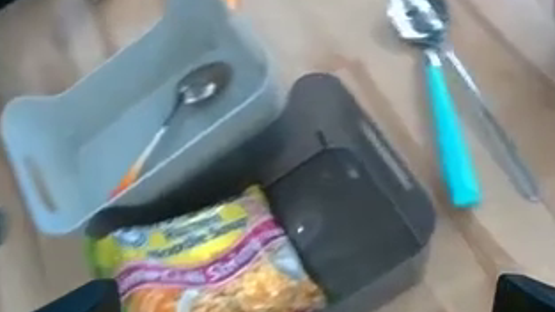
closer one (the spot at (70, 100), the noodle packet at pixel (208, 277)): the noodle packet at pixel (208, 277)
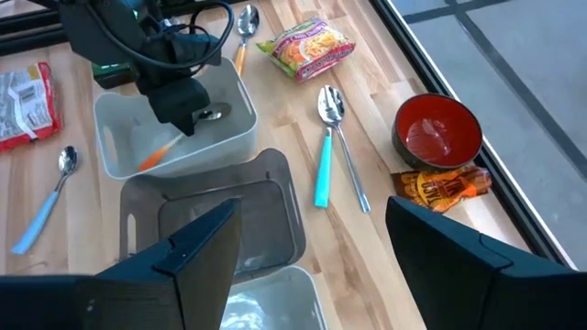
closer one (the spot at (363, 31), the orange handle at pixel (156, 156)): the orange handle at pixel (156, 156)
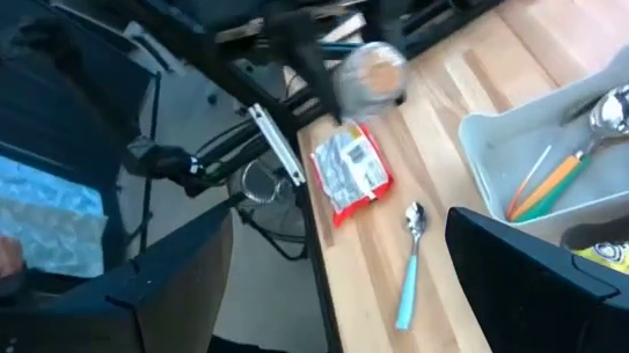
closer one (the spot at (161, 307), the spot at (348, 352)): the spot at (161, 307)
